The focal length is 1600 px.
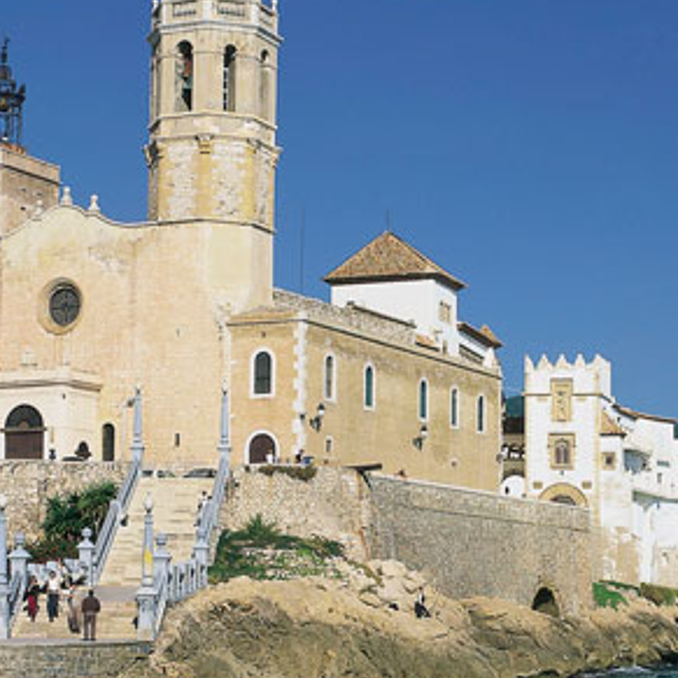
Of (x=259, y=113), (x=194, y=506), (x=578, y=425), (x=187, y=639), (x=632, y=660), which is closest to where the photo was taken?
(x=187, y=639)

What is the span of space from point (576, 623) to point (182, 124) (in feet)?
73.4

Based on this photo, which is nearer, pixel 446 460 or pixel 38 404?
pixel 38 404

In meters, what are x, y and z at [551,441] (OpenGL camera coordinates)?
(9.75, -4.71, -72.88)

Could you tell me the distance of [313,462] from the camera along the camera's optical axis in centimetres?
4366

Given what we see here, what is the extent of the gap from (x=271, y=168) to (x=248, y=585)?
17.4m

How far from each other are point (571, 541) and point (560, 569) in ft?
6.57

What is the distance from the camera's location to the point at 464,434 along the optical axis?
195 ft

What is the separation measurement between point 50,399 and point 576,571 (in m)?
24.2

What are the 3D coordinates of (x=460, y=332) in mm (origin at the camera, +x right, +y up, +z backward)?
(5158, 285, -67828)

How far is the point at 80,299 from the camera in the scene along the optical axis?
1960 inches

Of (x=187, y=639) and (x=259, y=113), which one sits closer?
(x=187, y=639)

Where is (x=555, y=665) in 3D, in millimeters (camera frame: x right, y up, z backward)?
(6866, -10347, -49885)

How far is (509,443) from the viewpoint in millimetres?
76784

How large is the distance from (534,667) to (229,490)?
12.2 metres

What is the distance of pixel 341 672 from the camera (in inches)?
1448

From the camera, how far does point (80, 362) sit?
4941 cm

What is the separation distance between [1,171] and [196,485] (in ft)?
51.1

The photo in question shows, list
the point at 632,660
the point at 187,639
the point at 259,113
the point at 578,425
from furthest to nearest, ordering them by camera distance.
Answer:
the point at 578,425
the point at 632,660
the point at 259,113
the point at 187,639

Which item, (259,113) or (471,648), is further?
(259,113)

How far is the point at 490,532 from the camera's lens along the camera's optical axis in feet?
176

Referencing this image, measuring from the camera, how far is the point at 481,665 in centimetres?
4030

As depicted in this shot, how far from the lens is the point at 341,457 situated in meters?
48.7
